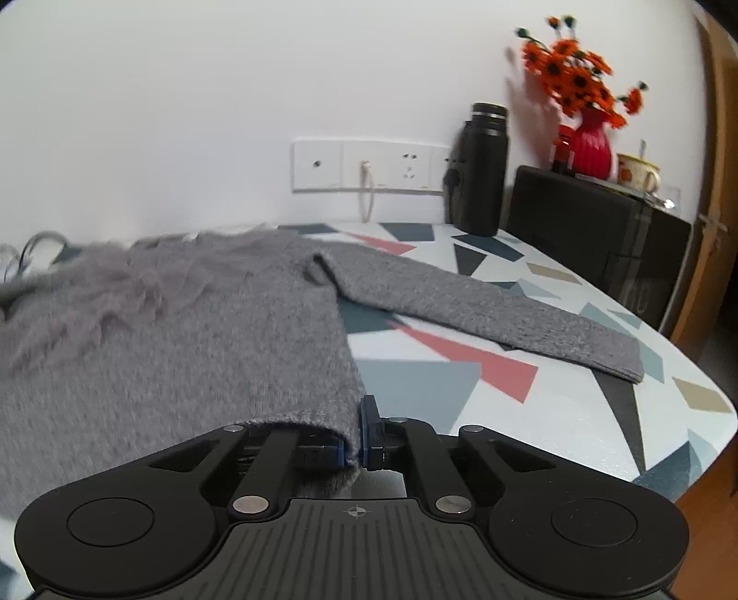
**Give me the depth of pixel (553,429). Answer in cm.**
18.7 centimetres

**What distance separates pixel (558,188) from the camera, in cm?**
47.7 centimetres

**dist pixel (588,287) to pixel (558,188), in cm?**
19.4 centimetres

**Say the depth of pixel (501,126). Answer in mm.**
483 millimetres

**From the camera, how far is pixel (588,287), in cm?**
39.8 centimetres

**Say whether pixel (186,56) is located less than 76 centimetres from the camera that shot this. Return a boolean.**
true

